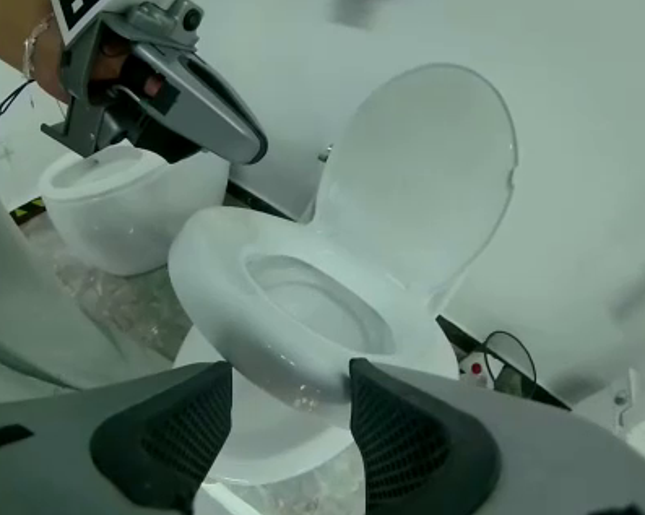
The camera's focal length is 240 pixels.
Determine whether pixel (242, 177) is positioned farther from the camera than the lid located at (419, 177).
Yes
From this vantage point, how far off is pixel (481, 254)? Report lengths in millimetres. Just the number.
426
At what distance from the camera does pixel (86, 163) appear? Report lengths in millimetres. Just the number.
568
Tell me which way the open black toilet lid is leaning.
The open toilet lid is white, not black, and it leans back toward the wall.
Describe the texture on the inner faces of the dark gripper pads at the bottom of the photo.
The dark pads have a grid-like, ridged texture.
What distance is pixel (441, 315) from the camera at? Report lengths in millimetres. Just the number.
929
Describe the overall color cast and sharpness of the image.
The image has a slight greenish tint and looks somewhat soft and low in resolution.
